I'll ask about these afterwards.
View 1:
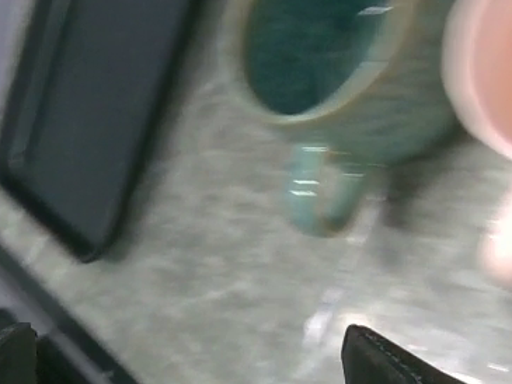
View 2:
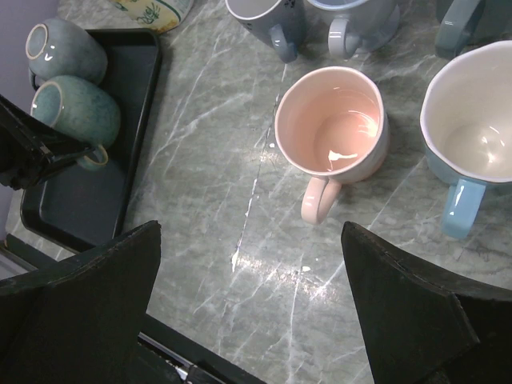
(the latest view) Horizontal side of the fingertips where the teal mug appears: left
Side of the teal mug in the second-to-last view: right.
